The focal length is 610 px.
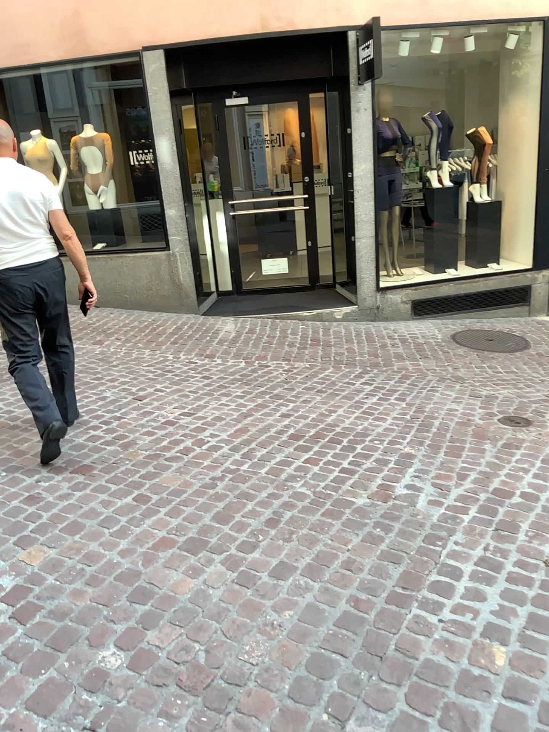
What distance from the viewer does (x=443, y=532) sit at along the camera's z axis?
250 centimetres

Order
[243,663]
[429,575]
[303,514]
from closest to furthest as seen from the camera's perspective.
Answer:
[243,663]
[429,575]
[303,514]

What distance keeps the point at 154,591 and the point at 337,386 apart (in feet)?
7.99

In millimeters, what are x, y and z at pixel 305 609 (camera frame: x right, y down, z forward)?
(104, 840, 2084)

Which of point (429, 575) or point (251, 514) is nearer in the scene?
point (429, 575)

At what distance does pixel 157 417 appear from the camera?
3701mm

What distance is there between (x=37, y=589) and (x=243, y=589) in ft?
2.47

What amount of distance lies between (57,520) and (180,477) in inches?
23.7

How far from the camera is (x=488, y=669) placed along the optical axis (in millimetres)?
1812

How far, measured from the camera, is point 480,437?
3.46 m

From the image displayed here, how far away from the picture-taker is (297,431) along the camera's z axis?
139 inches

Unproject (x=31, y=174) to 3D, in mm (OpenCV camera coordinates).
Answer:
(-1212, -941, 3020)

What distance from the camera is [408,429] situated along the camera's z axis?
3.59m

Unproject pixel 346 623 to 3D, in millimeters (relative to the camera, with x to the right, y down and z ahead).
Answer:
(233, 859, 2014)

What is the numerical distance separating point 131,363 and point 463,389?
99.1 inches

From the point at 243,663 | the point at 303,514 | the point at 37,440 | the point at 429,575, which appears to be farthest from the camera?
the point at 37,440

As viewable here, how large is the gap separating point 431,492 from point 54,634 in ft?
5.57

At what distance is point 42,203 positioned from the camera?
9.95 feet

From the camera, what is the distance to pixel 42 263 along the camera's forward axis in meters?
3.10

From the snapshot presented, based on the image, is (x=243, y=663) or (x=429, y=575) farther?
(x=429, y=575)

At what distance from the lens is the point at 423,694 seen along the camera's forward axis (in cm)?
174

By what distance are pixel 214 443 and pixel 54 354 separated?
100cm

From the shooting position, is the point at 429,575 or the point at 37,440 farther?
the point at 37,440
